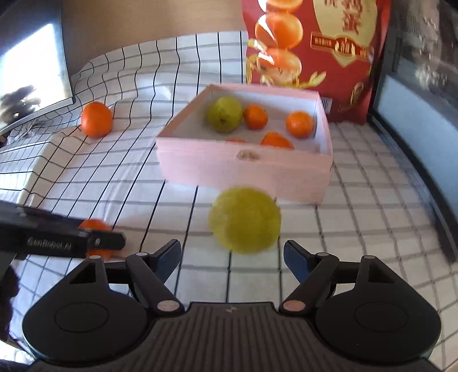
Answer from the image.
Q: How broad is the small mandarin located at (255, 115)?
(1) 0.068 m (2) 0.044 m
A: 2
Q: The green apple located at (225, 115) — depth?
(1) 0.315 m (2) 0.053 m (3) 0.096 m (4) 0.174 m
A: 1
